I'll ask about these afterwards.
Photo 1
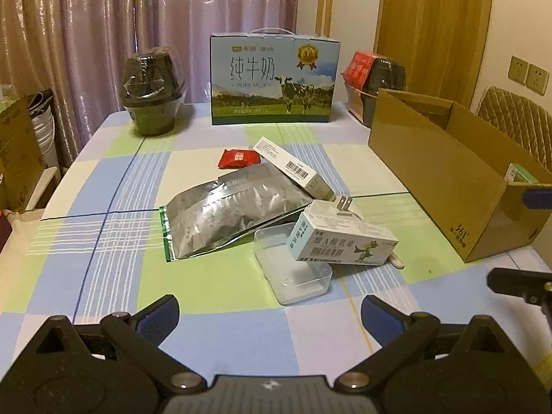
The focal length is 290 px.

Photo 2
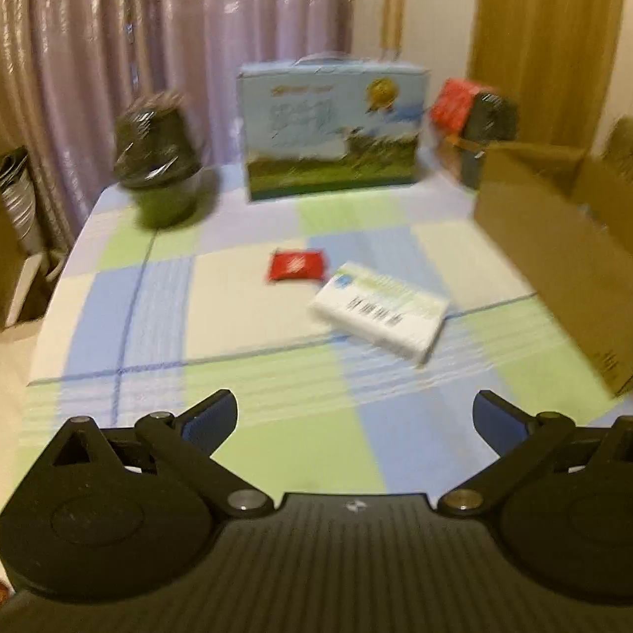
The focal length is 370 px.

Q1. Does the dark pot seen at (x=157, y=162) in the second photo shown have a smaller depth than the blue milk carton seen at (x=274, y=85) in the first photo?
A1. Yes

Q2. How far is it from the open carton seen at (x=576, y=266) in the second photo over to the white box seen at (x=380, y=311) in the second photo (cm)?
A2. 21.7 cm

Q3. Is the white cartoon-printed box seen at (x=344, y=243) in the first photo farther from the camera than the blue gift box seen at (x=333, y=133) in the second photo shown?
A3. No

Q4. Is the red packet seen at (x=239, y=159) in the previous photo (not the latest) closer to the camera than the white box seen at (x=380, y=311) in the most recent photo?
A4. No

